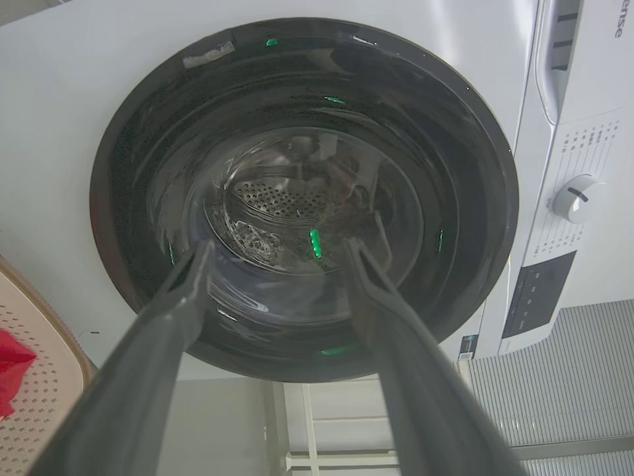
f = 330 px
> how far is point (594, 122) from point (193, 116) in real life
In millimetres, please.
About 449 millimetres
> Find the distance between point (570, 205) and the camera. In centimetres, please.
About 42.9 centimetres
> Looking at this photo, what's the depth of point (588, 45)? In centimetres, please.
About 33.4 centimetres
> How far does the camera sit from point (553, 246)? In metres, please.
About 0.486 metres
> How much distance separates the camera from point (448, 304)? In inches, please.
About 17.8 inches
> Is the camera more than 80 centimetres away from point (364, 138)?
Nope
